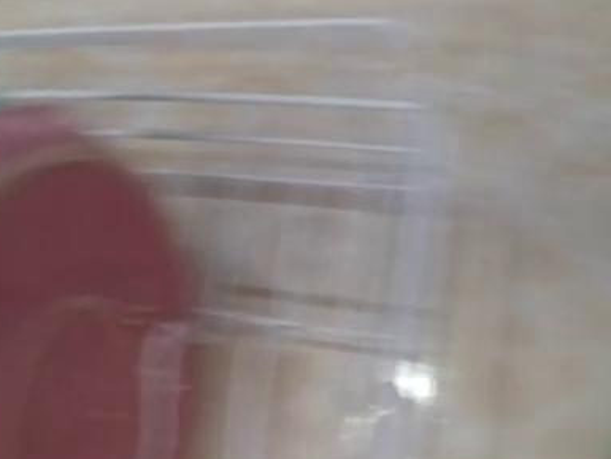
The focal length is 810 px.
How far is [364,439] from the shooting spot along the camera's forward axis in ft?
1.042

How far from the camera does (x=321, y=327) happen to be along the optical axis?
33.9cm

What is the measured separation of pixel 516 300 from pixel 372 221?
0.232 ft

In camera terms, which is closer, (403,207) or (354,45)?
(403,207)

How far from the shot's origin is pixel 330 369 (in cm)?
33.1

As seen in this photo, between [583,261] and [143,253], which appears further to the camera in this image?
[583,261]

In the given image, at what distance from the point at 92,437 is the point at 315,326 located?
11.7 cm

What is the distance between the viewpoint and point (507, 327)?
0.316m

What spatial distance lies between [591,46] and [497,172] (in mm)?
73

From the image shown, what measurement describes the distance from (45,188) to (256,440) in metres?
0.156

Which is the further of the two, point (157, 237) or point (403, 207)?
point (403, 207)

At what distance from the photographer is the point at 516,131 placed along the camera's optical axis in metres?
0.342

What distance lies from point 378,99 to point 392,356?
4.66 inches

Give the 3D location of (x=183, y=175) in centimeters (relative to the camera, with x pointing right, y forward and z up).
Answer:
(-5.9, 38.5, 2.6)

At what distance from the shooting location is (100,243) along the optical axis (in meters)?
0.250

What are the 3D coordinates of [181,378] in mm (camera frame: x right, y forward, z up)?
(-48, 310, -58)

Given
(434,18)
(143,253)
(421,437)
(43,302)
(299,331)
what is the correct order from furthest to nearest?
(434,18) > (299,331) > (421,437) > (143,253) > (43,302)

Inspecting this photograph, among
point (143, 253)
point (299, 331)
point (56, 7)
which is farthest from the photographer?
point (56, 7)

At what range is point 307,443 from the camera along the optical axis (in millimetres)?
324

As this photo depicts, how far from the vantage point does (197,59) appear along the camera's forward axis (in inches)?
15.96

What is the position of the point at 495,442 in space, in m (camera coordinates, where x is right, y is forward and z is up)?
(0.073, 0.302, -0.082)

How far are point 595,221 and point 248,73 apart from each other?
180 millimetres

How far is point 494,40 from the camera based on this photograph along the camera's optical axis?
1.179ft
